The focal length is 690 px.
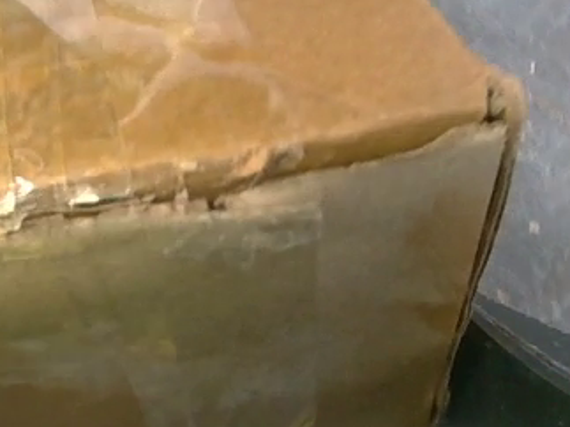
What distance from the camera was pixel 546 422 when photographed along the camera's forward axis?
0.298 feet

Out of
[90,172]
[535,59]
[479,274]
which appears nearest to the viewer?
[90,172]

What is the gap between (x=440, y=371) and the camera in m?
0.101

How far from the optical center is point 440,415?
116 mm

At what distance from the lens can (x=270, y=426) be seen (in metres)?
0.100

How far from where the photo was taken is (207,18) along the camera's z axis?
8.3 cm

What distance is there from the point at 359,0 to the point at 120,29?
0.096 feet

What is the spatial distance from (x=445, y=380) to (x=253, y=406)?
0.030 m

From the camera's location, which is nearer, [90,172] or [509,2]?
[90,172]

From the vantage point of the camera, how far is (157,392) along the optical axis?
8.6 cm

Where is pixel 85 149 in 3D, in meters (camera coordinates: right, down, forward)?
(-0.020, -0.006, 0.066)

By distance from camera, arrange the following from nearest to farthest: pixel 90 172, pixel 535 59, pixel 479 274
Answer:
pixel 90 172 → pixel 479 274 → pixel 535 59

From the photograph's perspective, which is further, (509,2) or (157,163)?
(509,2)

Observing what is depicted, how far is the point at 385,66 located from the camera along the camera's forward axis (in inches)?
2.95

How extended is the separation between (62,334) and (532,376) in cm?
6.0

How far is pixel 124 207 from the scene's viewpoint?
6.5cm

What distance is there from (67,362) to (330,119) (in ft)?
0.133

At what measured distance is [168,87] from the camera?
0.073 meters

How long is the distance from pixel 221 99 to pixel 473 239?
3.2cm

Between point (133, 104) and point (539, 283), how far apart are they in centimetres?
17.3

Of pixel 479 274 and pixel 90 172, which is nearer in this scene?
pixel 90 172

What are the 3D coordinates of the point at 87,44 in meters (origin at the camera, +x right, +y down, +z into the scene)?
(-0.023, -0.020, 0.079)

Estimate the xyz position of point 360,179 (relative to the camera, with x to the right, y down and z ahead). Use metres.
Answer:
(0.007, -0.003, 0.069)
